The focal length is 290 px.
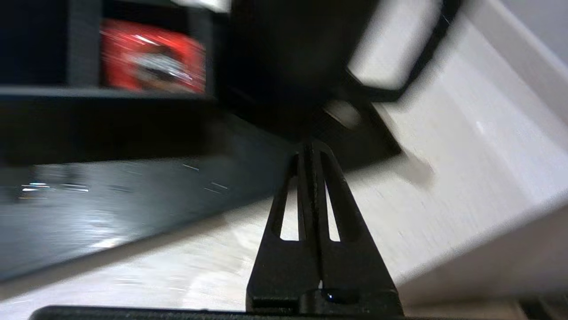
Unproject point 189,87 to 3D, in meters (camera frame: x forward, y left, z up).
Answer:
(0.222, 0.074, 0.057)

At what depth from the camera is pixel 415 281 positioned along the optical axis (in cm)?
23.5

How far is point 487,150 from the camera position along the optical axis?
0.34 meters

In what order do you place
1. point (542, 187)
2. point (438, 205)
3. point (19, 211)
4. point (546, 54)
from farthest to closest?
point (546, 54) > point (542, 187) > point (438, 205) > point (19, 211)

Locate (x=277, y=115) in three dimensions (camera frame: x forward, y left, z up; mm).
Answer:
(266, 6, 42)

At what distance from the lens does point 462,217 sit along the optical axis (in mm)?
278

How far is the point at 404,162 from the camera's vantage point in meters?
0.29

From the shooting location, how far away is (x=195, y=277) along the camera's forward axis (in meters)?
0.20

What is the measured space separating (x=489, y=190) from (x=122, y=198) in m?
0.35

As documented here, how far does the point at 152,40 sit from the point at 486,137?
38.0 centimetres

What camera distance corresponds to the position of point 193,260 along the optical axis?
0.20 meters

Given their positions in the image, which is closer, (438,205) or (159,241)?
(159,241)

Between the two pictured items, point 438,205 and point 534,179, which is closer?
point 438,205

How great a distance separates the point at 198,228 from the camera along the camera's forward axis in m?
0.21

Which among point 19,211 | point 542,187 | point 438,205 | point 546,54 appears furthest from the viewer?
point 546,54

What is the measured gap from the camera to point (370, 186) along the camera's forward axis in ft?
0.88

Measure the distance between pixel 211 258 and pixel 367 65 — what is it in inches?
12.10

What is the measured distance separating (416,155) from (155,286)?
26.8cm

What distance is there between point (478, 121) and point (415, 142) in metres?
0.12

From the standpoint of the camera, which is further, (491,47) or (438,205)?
(491,47)

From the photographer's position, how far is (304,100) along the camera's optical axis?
9.85 inches

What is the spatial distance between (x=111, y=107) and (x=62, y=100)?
2.5 cm

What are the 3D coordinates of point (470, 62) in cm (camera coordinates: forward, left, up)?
(41.6, -27.6, 14.6)
